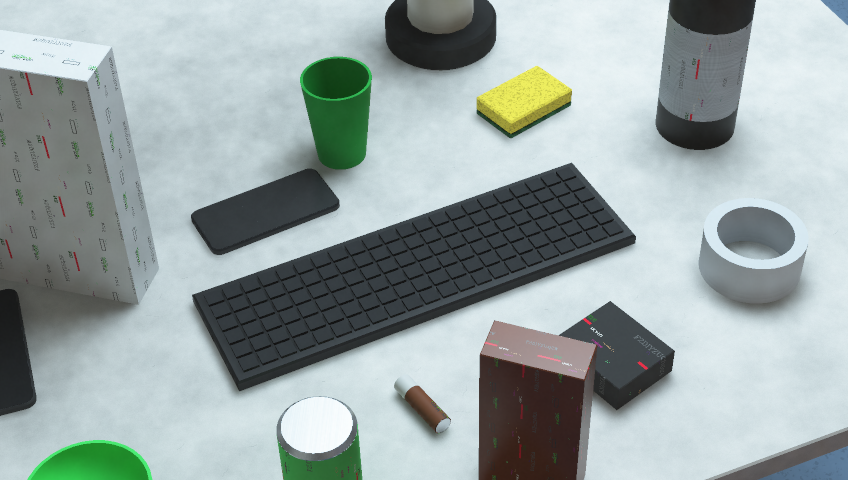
**Question:** Let me check the distance from the surface at 791,49 to the box at 534,404. Round it. Reply in plain English.
**Answer:** They're about 0.7m apart.

**Question:** Looking at this photo, is the box at 534,404 or the keyboard at 407,274 farther from where the picture was taken? Reply in plain English.
**Answer:** That's the keyboard.

**Question:** Straight-line distance, the cup at 338,116 to the keyboard at 407,274? Round it. Reply in plain English.
**Answer:** 0.2m

**Question:** Estimate how far from the lens the sponge at 523,101 is. Round it. Reply in plain English.
**Answer:** Estimated at 1.6m.

**Question:** Checking: how far is the cup at 338,116 from my camera right now? Round it. Reply in plain English.
**Answer:** I'd estimate 1.5m.

**Question:** Depth-wise, how much farther is the surface at 326,113 than the surface at 106,91? Round it. Reply in plain English.
**Answer:** Approximately 0.2m.

